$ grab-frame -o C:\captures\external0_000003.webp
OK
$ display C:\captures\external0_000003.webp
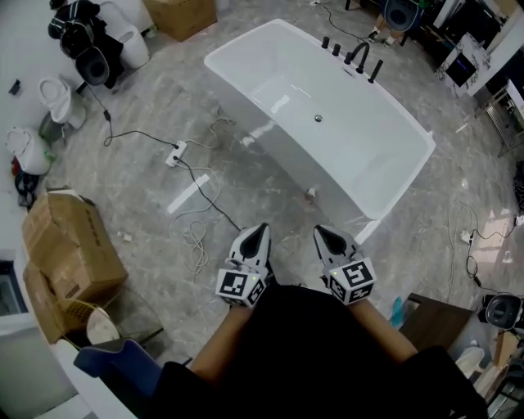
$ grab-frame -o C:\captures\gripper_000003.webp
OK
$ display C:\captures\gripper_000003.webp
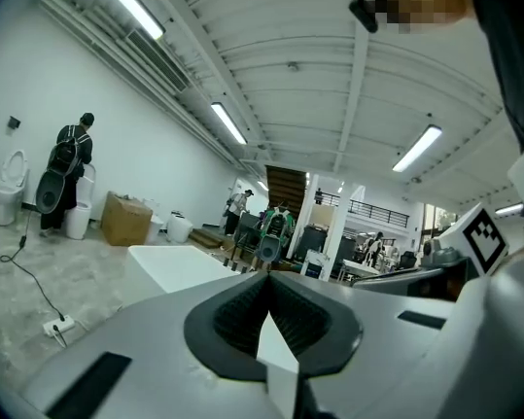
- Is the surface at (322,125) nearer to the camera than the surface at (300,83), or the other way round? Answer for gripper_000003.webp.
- I'd say the surface at (300,83).
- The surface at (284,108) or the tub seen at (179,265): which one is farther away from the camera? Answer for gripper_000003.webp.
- The surface at (284,108) is further away.
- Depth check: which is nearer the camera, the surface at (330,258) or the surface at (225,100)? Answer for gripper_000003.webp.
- The surface at (225,100) is in front.
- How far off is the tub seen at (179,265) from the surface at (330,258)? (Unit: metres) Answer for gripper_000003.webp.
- Estimated: 3.0 metres.
